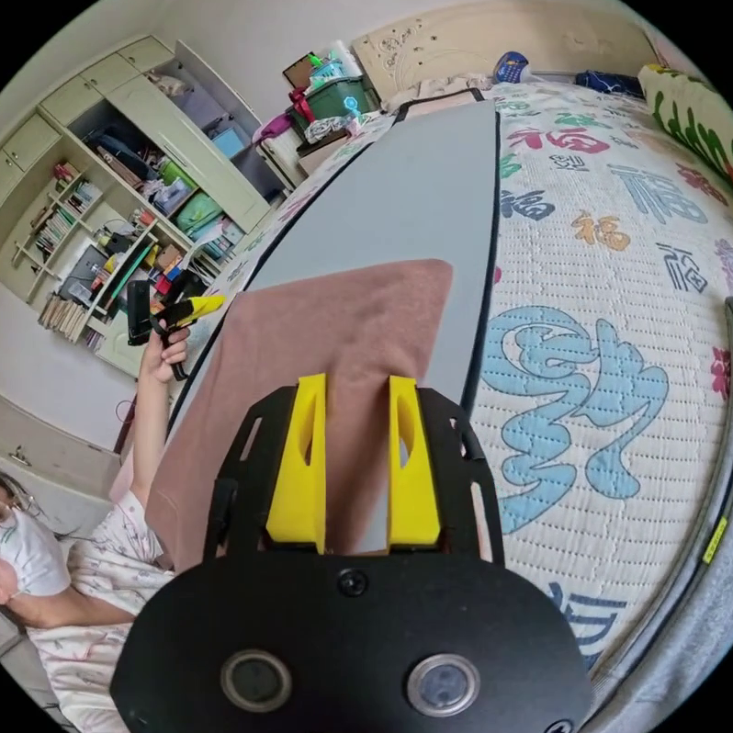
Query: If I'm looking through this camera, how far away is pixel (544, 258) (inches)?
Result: 11 inches
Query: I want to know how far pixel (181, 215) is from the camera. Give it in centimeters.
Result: 232 centimeters
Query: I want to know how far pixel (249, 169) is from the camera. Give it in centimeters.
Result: 283 centimeters
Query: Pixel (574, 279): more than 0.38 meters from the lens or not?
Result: nope
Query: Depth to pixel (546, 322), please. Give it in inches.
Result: 10 inches
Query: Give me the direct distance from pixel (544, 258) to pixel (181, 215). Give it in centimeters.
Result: 357 centimeters
